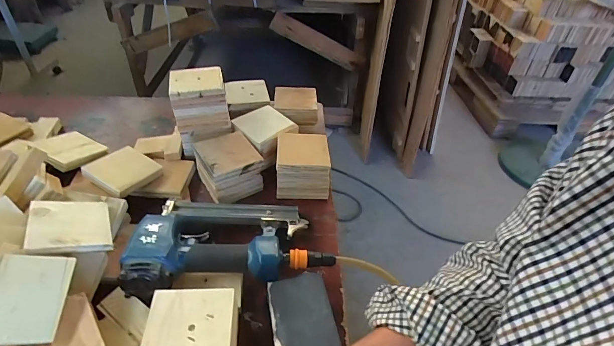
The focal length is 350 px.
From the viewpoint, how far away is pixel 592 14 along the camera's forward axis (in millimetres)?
1794

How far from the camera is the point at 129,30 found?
1401mm

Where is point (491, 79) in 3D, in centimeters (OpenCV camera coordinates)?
(117.0, -59.6, 224.6)

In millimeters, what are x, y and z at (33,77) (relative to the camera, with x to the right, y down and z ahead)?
(-1455, -508, 1852)

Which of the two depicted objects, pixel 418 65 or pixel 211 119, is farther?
pixel 418 65

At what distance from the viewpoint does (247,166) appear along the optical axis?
1.884ft

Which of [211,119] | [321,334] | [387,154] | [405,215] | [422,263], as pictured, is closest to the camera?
[321,334]

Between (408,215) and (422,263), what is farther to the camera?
(408,215)

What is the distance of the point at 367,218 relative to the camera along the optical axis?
139.7 cm

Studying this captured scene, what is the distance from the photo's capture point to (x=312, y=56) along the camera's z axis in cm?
161.3

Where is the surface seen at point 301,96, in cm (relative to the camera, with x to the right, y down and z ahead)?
(-1.1, -15.6, 71.8)

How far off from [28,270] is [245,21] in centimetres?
130.1

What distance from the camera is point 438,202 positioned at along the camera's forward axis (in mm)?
1524

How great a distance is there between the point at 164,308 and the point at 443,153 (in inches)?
64.30

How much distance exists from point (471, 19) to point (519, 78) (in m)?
0.653

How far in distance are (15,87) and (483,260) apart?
2294mm

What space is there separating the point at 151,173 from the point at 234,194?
0.142 metres

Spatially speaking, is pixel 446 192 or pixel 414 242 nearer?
pixel 414 242

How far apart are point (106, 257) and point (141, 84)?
1.327 metres

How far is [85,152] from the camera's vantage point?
61.6 cm

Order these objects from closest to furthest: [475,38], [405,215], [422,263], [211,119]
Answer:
[211,119]
[422,263]
[405,215]
[475,38]

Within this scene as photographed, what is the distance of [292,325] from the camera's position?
42.2 centimetres

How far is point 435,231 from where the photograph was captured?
1.422 metres
